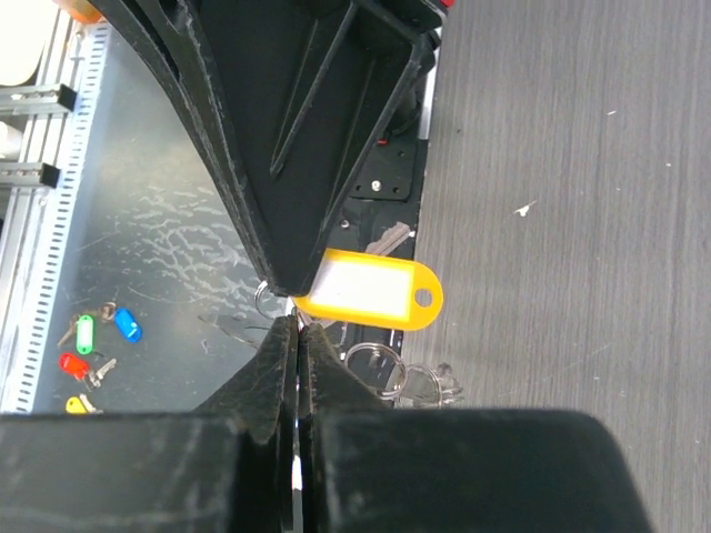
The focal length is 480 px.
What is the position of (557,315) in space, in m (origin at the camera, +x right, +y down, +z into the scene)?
(0.185, 0.046, 0.462)

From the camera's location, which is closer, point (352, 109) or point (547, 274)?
point (352, 109)

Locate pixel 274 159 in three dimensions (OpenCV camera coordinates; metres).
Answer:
(-0.021, -0.028, 0.126)

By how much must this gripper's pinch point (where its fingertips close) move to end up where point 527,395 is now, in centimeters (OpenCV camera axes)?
(17.4, 9.9, 30.8)

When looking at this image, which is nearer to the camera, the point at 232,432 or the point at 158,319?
the point at 232,432

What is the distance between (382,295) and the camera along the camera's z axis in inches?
5.46

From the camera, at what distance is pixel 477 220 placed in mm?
494

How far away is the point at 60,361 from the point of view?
58.3 cm

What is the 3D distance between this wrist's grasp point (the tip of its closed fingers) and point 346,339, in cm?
36.0

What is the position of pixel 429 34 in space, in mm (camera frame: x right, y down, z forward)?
(20, -62, 132)

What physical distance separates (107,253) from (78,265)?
49 mm

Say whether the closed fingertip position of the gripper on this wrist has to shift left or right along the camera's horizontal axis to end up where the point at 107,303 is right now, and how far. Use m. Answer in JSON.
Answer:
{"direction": "left", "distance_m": 0.299}

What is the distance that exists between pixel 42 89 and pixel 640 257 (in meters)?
0.758

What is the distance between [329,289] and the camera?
0.141 metres

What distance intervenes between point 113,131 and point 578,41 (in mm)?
564

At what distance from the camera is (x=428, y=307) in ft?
0.458

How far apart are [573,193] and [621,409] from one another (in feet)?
0.652

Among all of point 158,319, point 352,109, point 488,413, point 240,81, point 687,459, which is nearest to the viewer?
point 488,413

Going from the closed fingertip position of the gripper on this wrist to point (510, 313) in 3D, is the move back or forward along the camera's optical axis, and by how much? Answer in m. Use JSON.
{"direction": "forward", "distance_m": 0.323}

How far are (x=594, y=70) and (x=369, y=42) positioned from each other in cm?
44.4

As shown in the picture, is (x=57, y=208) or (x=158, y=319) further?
(x=57, y=208)

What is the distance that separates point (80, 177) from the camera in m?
0.629

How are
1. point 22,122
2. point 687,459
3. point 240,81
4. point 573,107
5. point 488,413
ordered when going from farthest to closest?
point 22,122 → point 573,107 → point 687,459 → point 240,81 → point 488,413

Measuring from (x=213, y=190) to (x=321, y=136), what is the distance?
0.469m

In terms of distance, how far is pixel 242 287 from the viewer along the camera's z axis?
540 mm

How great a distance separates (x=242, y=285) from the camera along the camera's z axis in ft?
1.772

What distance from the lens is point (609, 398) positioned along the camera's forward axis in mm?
441
